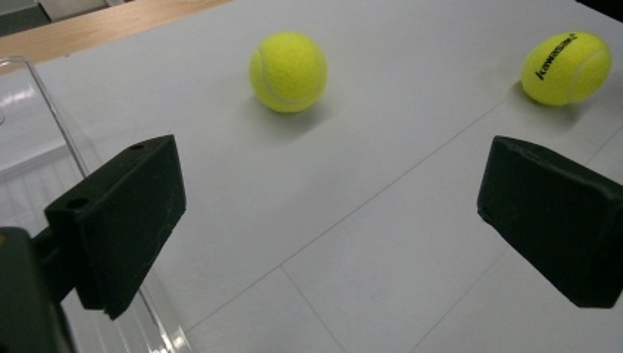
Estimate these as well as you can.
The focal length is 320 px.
In this image, which is closer: the surface at (243, 321) or the surface at (160, 91)?
[1] the surface at (243, 321)
[2] the surface at (160, 91)
[1]

Give me the range from the camera to the surface at (453, 286).
[1] 22cm
[2] 13cm
[1]

How far is the surface at (393, 314) from me, looking through this camera?
[1] 39cm
[2] 21cm
[2]

From where this photo was taken, how far away is the surface at (299, 309)?
[1] 37cm
[2] 20cm
[2]

Would you say the surface at (182, 111) is behind the surface at (610, 247), depth-wise, from the camera's view?
[1] Yes
[2] No
[1]

How long would a straight line from the surface at (453, 286) to the surface at (160, 91) be?
[1] 6cm
[2] 10cm
[3] 17cm
[4] 29cm
[4]

